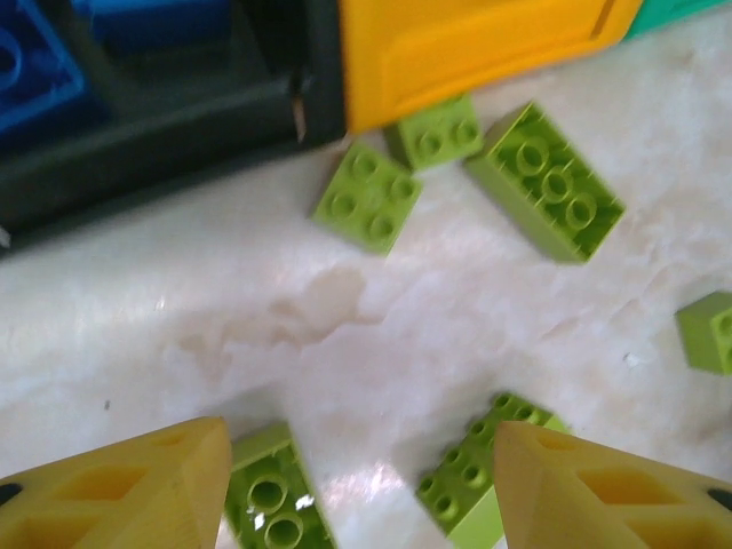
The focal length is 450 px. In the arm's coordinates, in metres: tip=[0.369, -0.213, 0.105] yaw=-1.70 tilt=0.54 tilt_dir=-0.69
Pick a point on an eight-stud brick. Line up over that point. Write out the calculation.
Eight-stud brick: at (546, 181)
Where the gripper would land: (293, 362)
Gap right in the picture ~ 0.097 m
Gap up in the picture ~ 0.074 m
Picture right, in the arm's axes = (cos(yaw), sin(yaw)) = (cos(-1.70), sin(-1.70)) = (-0.129, -0.992)
Picture up, in the arm's axes = (-sin(yaw), cos(yaw)) = (0.992, -0.129)
Move = gap right * picture right + gap up * picture up = 0.097 * (-0.129, -0.992) + 0.074 * (0.992, -0.129) = (0.061, -0.106) m
Target = tip + move = (0.369, -0.213) + (0.061, -0.106) = (0.430, -0.319) m
Length of the move = sqrt(0.061**2 + (-0.106)**2) = 0.122 m
Lined up before the move (within 0.02 m)? 0.122 >= 0.02, so no
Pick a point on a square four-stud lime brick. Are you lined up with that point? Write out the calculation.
Square four-stud lime brick: at (368, 197)
Where the gripper would land: (293, 362)
Gap right in the picture ~ 0.023 m
Gap up in the picture ~ 0.063 m
Picture right, in the arm's axes = (cos(yaw), sin(yaw)) = (cos(-1.70), sin(-1.70)) = (-0.129, -0.992)
Picture up, in the arm's axes = (-sin(yaw), cos(yaw)) = (0.992, -0.129)
Move = gap right * picture right + gap up * picture up = 0.023 * (-0.129, -0.992) + 0.063 * (0.992, -0.129) = (0.060, -0.031) m
Target = tip + move = (0.369, -0.213) + (0.060, -0.031) = (0.429, -0.244) m
Length of the move = sqrt(0.060**2 + (-0.031)**2) = 0.068 m
Lined up (within 0.02 m)? 0.068 >= 0.02, so no
